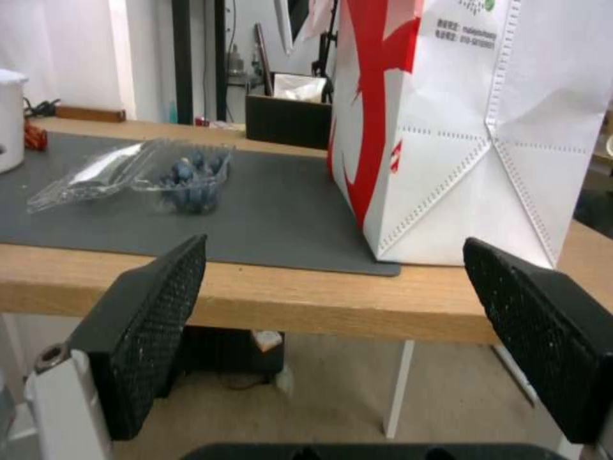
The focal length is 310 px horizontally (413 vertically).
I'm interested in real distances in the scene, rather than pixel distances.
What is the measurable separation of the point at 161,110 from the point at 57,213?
0.744 meters

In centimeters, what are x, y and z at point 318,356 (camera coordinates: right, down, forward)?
(5.7, 41.3, 138.1)

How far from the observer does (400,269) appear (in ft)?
0.924

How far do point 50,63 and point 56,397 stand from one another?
1.024 meters

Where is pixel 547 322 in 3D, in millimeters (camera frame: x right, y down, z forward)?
(63, 17, 79)

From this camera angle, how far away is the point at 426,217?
0.275 meters

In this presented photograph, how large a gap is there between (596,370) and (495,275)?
0.036 meters

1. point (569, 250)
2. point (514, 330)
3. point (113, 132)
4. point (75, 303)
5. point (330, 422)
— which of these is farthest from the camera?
point (330, 422)

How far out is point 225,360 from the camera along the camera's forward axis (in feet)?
4.170

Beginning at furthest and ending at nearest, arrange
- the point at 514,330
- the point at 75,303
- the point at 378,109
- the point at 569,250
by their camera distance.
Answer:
1. the point at 569,250
2. the point at 378,109
3. the point at 75,303
4. the point at 514,330

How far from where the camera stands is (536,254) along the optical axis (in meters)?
0.294

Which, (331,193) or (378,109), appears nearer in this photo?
(378,109)

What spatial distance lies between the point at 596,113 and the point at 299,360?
122.8cm

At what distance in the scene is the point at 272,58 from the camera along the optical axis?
8.780ft

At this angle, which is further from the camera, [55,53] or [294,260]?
[55,53]

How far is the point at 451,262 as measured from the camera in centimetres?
29.0

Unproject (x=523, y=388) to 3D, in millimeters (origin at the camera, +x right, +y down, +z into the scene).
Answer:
(972, 516, 1358)

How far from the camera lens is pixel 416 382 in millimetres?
1325

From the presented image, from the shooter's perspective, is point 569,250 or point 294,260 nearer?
point 294,260

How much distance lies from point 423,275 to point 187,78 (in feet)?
2.974

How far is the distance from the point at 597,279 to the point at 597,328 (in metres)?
0.325

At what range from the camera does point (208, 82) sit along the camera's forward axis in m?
1.251

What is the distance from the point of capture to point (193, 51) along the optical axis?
102.6cm
